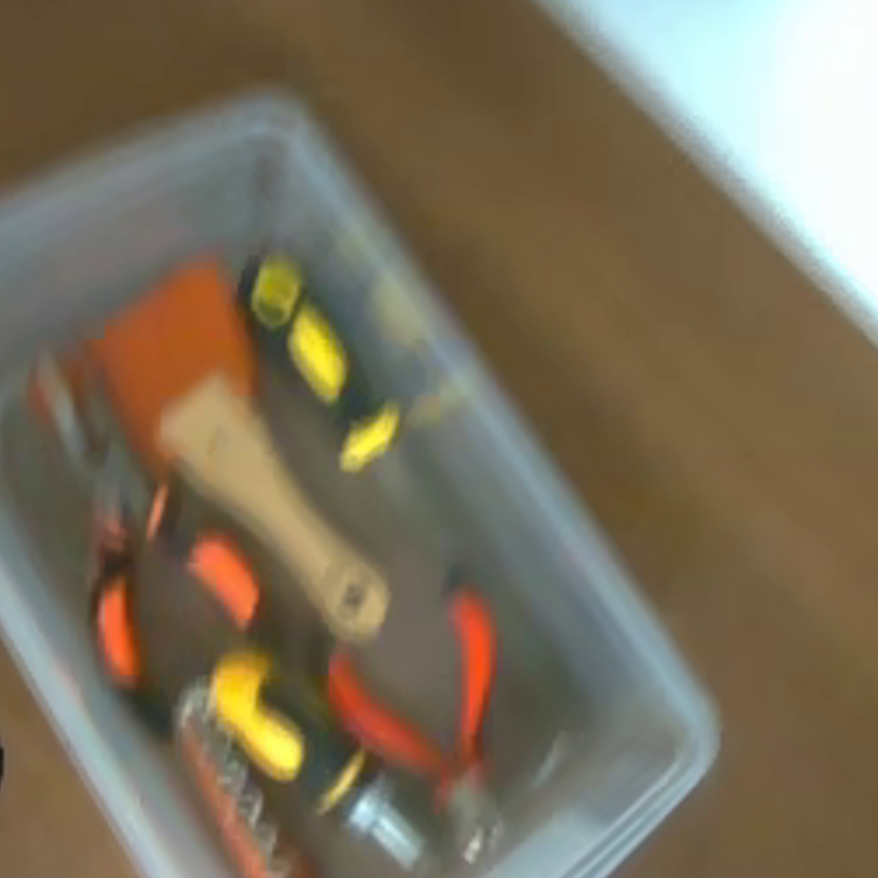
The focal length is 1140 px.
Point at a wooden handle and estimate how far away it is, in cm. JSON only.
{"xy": [215, 439], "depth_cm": 49.5}
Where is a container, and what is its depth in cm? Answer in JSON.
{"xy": [222, 187], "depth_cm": 49.1}
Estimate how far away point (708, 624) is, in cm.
53.6
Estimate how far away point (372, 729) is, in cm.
47.4
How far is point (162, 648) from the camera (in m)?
0.471
